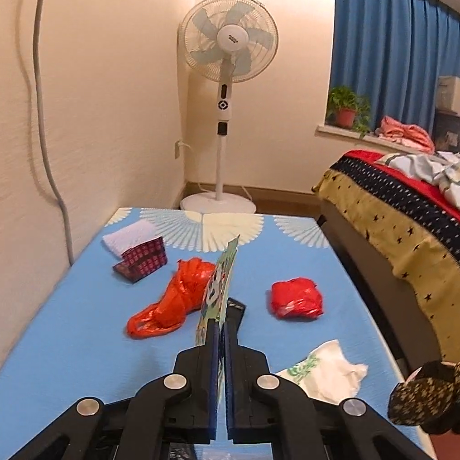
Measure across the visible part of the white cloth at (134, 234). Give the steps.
Actual size ≈ 9.3 cm
Opposite edges: (108, 249), (154, 224)
Size in the image = √((154 − 108)² + (249 − 224)²) = 52 px
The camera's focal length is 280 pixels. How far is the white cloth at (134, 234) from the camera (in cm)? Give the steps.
Distance from the camera = focal length × actual size / size in the image = 280 × 9.3 / 52 = 50.1 cm
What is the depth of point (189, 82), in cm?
129.7
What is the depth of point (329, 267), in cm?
45.8
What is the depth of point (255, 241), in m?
0.533
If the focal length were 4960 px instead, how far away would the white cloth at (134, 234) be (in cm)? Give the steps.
Distance from the camera = focal length × actual size / size in the image = 4960 × 9.3 / 52 = 887.1 cm
